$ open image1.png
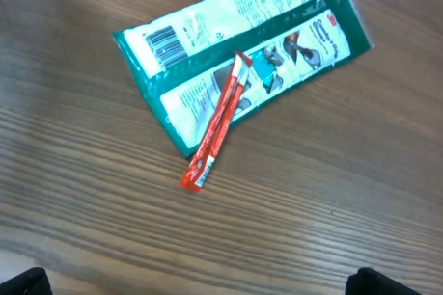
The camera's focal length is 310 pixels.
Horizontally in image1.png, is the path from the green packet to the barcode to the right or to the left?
left
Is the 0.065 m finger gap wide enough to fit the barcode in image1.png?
yes
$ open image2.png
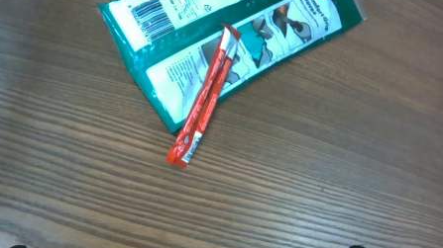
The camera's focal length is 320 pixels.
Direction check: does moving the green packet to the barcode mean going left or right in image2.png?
left
